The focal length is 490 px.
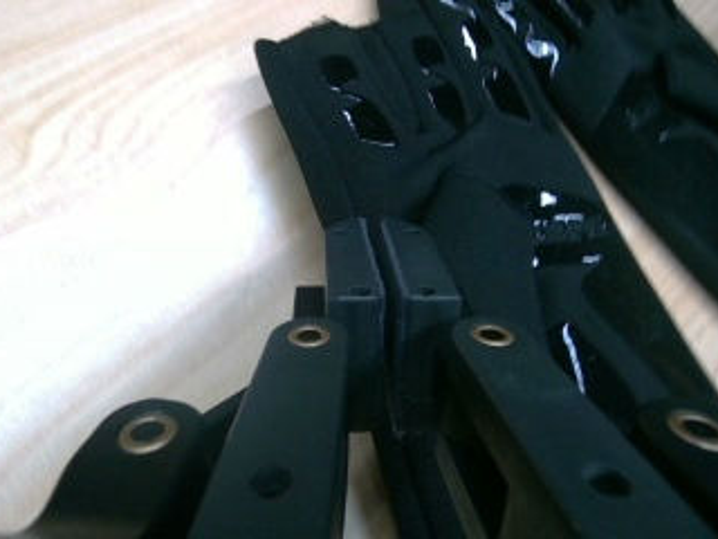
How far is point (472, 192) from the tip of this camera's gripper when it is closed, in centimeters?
4.7

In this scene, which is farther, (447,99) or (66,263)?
(447,99)

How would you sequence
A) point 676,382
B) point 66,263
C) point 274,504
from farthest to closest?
point 676,382 > point 66,263 > point 274,504

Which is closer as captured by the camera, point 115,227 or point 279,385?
point 279,385

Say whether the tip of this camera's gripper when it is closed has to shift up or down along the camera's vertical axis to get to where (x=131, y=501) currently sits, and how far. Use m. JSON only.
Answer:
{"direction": "down", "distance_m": 0.018}

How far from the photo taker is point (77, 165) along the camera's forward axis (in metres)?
0.120

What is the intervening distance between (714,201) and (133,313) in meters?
0.193

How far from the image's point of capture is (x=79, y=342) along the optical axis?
0.104 m

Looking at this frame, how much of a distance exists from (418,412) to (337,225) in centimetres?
4.7

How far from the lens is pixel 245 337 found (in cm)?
11.4

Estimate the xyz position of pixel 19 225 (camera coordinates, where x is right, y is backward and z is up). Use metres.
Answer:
(-0.080, -0.110, 0.010)

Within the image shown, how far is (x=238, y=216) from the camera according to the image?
12.7cm

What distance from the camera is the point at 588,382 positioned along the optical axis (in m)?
0.119

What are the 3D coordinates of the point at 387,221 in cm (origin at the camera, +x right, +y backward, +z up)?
(0.7, -11.7, 1.2)

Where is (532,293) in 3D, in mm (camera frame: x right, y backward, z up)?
(46, -130, -6)

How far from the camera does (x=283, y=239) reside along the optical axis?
0.420 feet

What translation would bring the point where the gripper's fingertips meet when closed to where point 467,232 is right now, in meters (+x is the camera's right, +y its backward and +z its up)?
(0.024, -0.018, 0.016)

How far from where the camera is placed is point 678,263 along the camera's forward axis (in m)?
0.167

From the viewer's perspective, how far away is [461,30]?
7.05 inches

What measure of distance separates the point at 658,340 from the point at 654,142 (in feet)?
0.274

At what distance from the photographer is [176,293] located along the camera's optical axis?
4.49 inches

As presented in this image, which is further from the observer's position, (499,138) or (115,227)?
(499,138)

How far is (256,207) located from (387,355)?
0.200ft

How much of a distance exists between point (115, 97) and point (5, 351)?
7.3 centimetres

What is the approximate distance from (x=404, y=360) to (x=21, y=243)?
9.2cm

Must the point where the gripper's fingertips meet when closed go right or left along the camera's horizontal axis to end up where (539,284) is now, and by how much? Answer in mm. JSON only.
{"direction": "right", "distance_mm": 43}

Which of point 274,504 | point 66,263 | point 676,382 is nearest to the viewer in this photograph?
point 274,504
